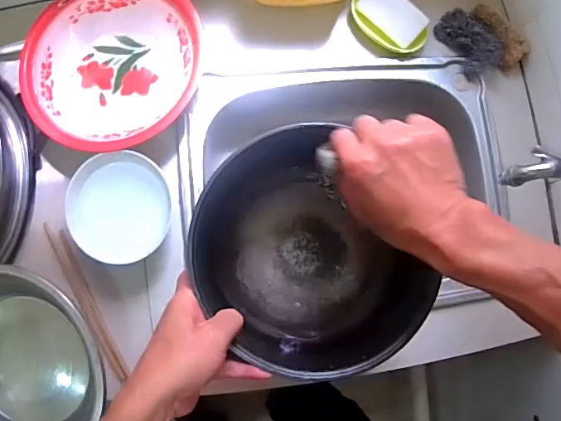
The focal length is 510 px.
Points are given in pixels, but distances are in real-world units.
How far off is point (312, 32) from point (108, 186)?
14.43 inches

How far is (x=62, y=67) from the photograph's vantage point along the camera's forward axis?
66.2 centimetres

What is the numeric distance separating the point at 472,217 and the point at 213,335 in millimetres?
221

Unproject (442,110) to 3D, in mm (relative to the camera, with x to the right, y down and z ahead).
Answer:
(243, -147, 725)

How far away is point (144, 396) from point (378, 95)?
0.538 m

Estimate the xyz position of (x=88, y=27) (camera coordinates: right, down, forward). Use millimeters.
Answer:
(-282, -263, 672)

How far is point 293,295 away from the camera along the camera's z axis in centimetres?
58.4

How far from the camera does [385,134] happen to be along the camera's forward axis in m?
0.395

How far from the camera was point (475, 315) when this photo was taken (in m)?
0.688

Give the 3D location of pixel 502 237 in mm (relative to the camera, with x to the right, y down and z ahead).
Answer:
(163, 22, 350)

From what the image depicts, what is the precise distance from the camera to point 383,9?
0.693 meters

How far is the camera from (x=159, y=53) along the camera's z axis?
676 mm

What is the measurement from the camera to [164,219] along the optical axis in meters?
0.620

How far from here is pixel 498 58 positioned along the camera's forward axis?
0.702 m

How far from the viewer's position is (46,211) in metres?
0.654
